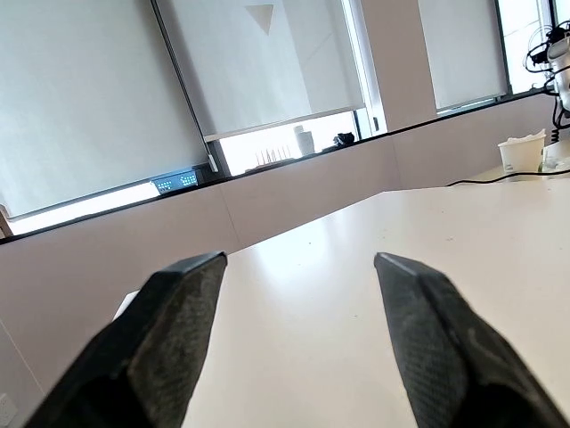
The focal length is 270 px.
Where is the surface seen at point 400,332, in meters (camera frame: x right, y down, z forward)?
(0.031, 0.028, 0.079)

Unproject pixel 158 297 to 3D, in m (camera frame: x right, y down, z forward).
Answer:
(-0.031, 0.014, 0.062)

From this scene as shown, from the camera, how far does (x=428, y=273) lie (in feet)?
0.234

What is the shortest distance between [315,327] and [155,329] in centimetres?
22.1

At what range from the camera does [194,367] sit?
0.072 metres

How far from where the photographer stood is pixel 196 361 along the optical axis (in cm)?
7.3

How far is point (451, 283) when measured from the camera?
6.8 centimetres

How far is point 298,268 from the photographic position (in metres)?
0.423

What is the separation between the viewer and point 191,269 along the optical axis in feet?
0.238

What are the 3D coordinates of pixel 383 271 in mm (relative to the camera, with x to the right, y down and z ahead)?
(30, 12, 90)

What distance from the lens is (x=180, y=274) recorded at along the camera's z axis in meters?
0.069

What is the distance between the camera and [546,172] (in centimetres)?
52.3

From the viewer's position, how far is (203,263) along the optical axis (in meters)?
0.079
